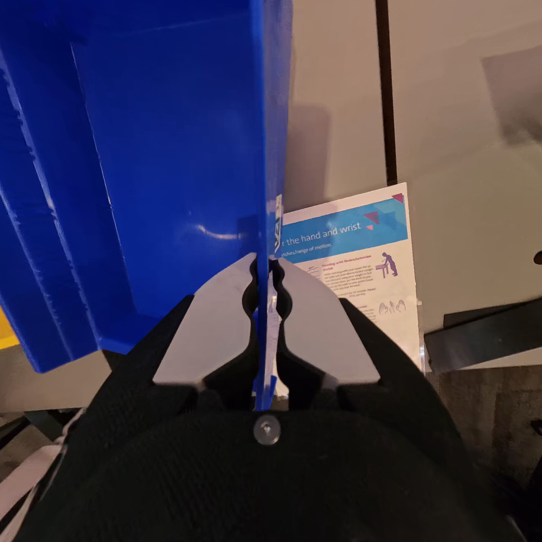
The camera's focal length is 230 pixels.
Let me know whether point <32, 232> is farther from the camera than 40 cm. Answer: no
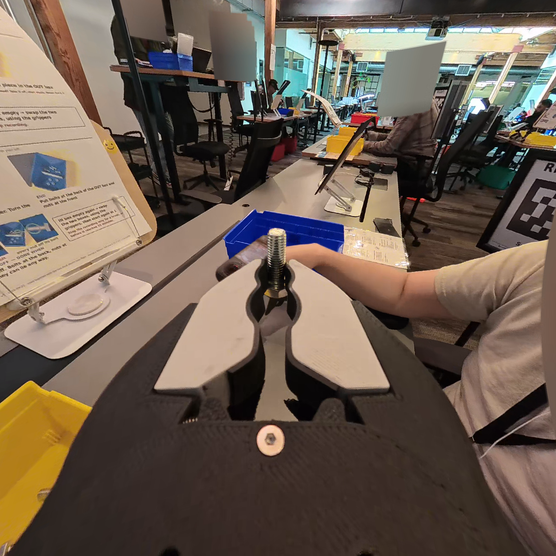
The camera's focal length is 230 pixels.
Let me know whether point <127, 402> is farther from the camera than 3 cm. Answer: yes
